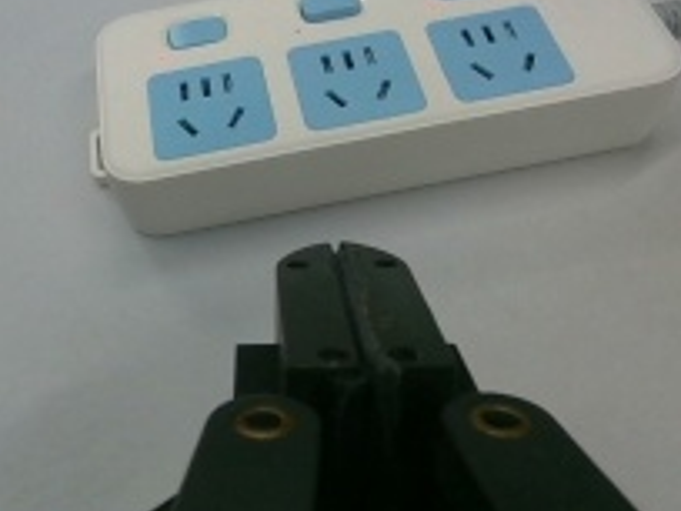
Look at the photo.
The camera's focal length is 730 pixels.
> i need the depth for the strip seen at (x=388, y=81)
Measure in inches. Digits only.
8.2
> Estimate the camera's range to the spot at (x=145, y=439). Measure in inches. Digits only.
7.2
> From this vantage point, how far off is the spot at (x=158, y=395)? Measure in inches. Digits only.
7.4
